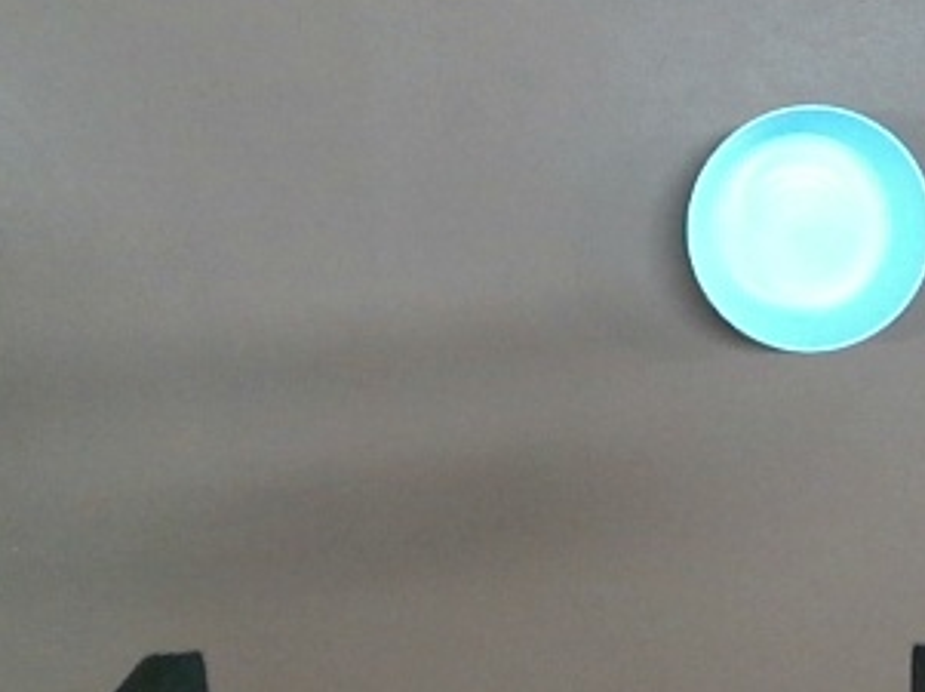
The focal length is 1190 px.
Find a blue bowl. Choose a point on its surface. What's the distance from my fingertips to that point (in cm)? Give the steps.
Where the fingertips would meet: pixel (562, 668), depth ~ 16.4 cm
Blue bowl: pixel (809, 235), depth ~ 61.6 cm
Ahead = object depth - fingertip depth = 61.6 - 16.4 = 45.2 cm
Right of the fingertips ~ 9.8 cm
Down from the fingertips ~ -6.0 cm
Total distance = sqrt(ahead**2 + right**2 + down**2) = sqrt(45.2**2 + 9.8**2 + (-6.0)**2) = 46.6 cm
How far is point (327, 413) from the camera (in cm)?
63.6
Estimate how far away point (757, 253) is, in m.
0.618
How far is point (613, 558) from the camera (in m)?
0.638
